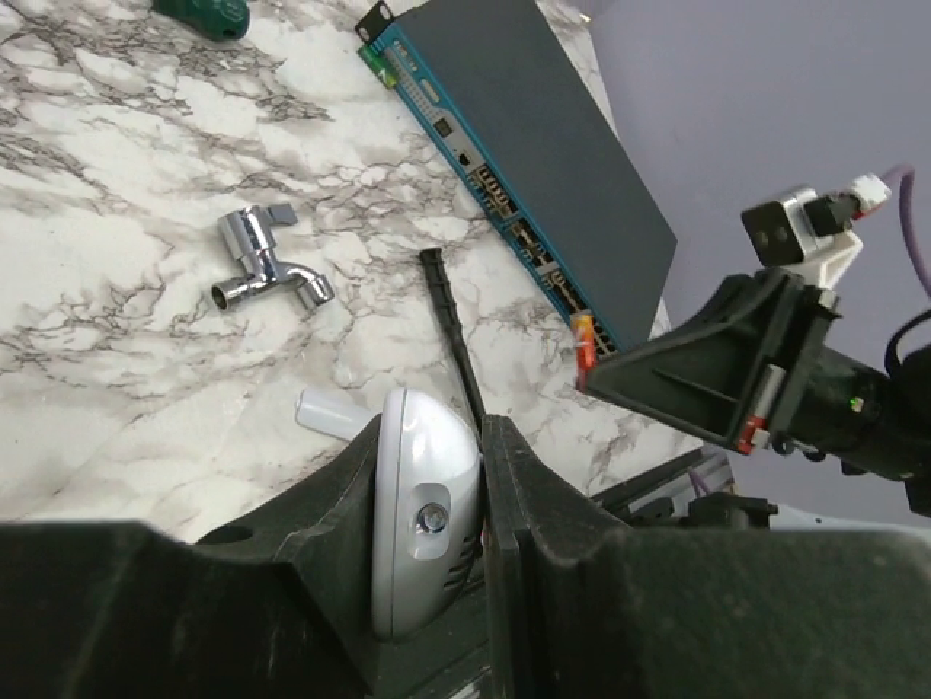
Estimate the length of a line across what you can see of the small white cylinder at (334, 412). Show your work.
True size ≈ 2.5 cm
Endpoints: (327, 433), (339, 400)
Size in the image = √((339 − 327)² + (433 − 400)²) = 35 px
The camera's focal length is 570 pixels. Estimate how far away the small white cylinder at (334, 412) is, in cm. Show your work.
Depth = focal length × true size / size in the image = 570 × 2.5 / 35 = 40.7 cm
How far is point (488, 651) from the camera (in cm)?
45.6
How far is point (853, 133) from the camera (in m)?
0.713
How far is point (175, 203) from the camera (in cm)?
36.5
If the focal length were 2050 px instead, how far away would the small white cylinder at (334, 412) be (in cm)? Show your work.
Depth = focal length × true size / size in the image = 2050 × 2.5 / 35 = 146.4 cm
